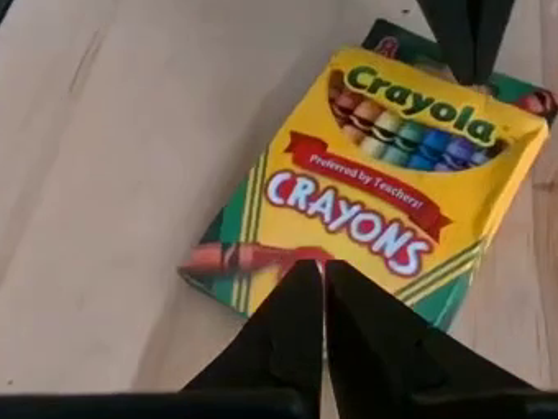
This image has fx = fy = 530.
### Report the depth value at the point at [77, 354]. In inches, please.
6.3 in

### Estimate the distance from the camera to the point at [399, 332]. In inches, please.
2.9 in

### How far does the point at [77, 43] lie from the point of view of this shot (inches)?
8.3 in

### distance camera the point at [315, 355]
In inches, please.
2.6 in

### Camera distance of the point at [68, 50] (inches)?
8.2 in

